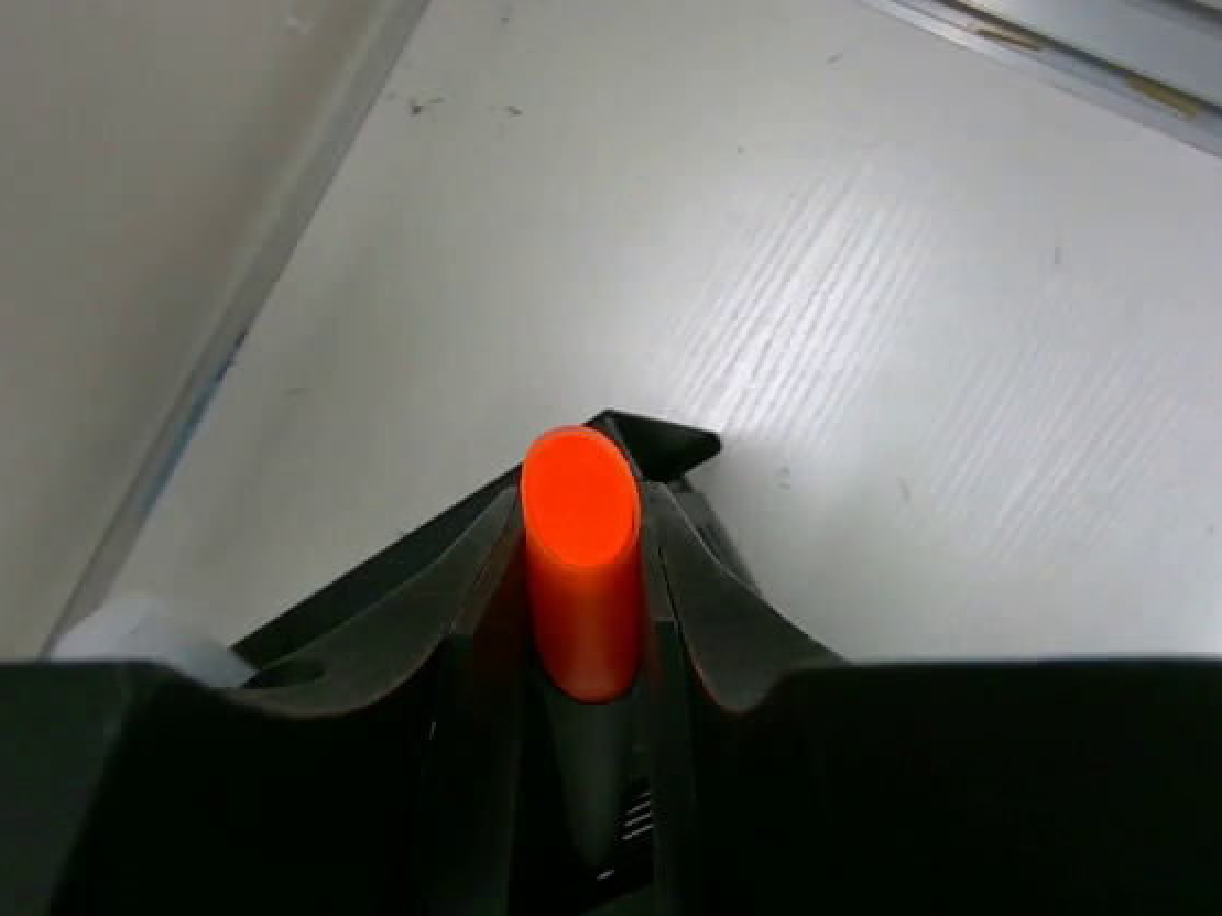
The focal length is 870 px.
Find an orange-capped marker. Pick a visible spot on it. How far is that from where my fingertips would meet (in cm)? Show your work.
Where the fingertips would meet: pixel (587, 506), depth ~ 14.9 cm
Orange-capped marker: pixel (577, 481), depth ~ 12.1 cm
Forward = object depth - fingertip depth = 12.1 - 14.9 = -2.8 cm
Right of the fingertips ~ 0.0 cm
Down from the fingertips ~ -0.7 cm
Total distance = sqrt(forward**2 + right**2 + down**2) = sqrt((-2.8)**2 + 0.0**2 + (-0.7)**2) = 2.9 cm
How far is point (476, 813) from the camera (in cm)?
9.5
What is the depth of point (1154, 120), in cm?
28.6
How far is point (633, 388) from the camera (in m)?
0.33
